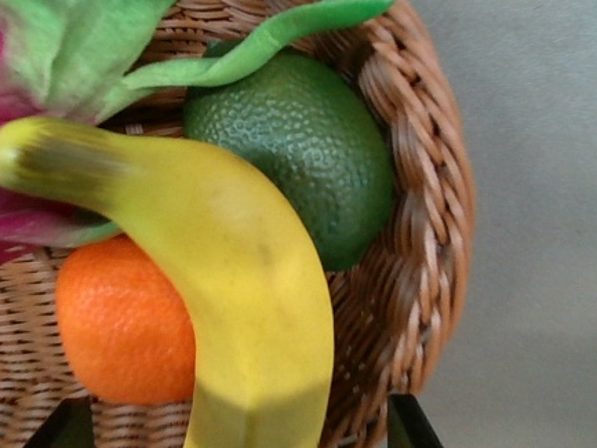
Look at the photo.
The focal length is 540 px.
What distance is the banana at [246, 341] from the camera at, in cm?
13.1 centimeters

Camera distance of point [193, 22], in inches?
7.7 inches

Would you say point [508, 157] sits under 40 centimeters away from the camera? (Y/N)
Y

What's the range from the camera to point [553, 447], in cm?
24.6 centimeters

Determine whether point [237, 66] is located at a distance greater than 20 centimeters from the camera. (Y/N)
N

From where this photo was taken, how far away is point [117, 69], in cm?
14.3 centimeters

